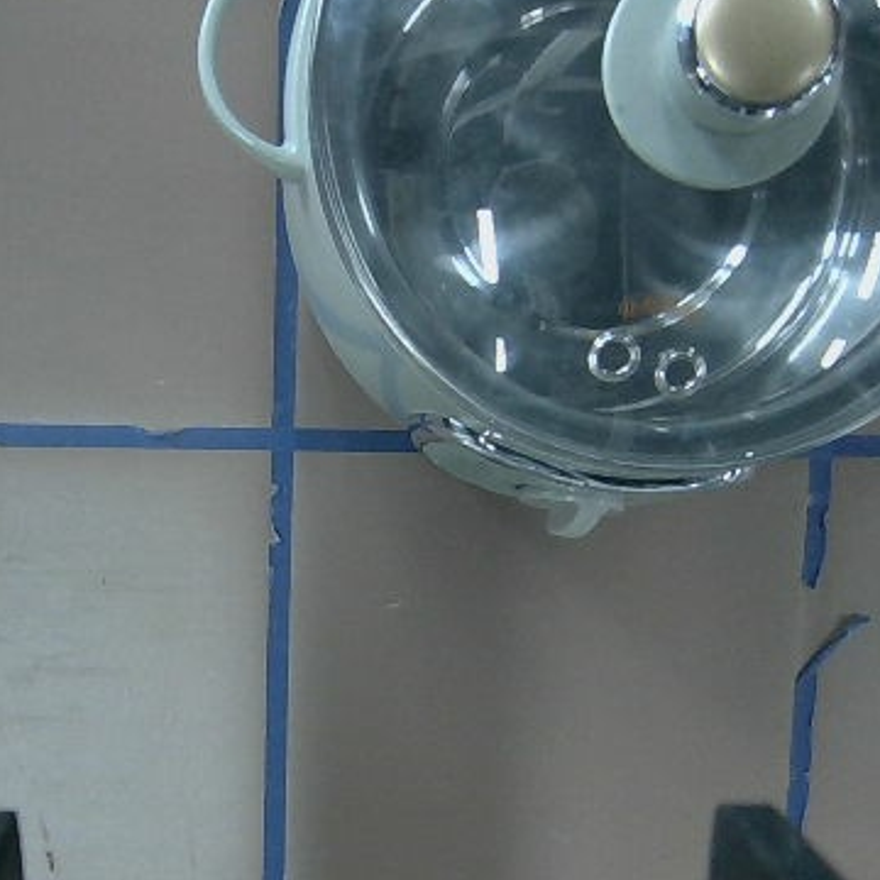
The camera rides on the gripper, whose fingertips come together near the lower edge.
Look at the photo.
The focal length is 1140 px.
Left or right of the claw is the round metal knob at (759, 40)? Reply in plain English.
To center on the round metal knob at (759, 40), the arm must translate right.
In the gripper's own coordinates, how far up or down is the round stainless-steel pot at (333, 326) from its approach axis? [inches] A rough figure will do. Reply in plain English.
The TCP, moving up or down in the end effector's frame to center on the round stainless-steel pot at (333, 326), needs to go 3 inches up.
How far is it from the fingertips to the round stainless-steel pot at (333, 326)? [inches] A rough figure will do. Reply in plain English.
The gap between the jaw tips and the round stainless-steel pot at (333, 326) is about 11 inches.
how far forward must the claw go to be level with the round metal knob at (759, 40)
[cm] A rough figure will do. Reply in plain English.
For the fingertips to be even with the round metal knob at (759, 40), the arm must advance 18 centimetres.
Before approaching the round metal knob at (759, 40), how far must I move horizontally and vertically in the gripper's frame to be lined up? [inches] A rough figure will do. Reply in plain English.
Aligning the claw with the round metal knob at (759, 40) in gripper coordinates takes 4 inches right and 6 inches up.
